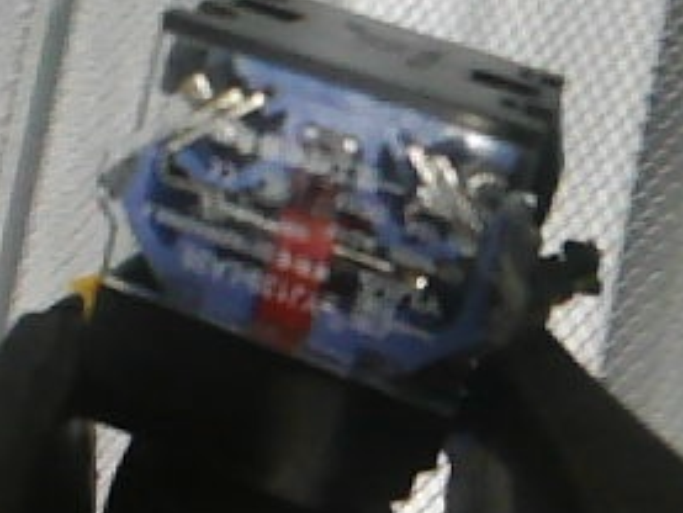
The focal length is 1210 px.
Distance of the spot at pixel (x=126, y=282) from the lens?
4.4 inches
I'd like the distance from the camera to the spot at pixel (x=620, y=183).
13.7 inches
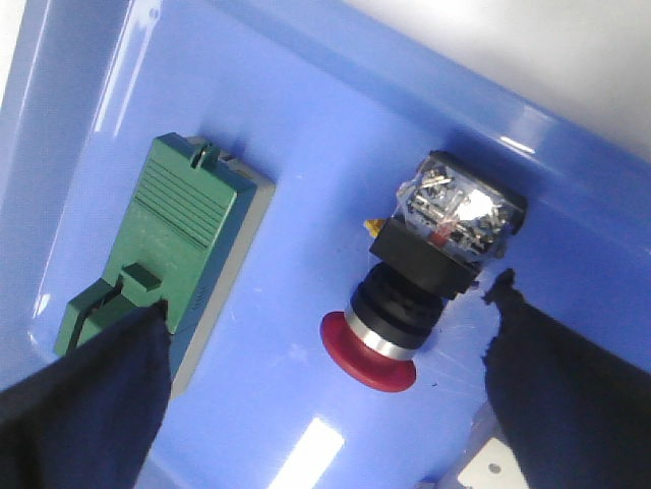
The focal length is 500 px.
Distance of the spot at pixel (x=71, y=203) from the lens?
10.2 inches
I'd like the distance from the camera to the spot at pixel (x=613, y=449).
2.8 inches
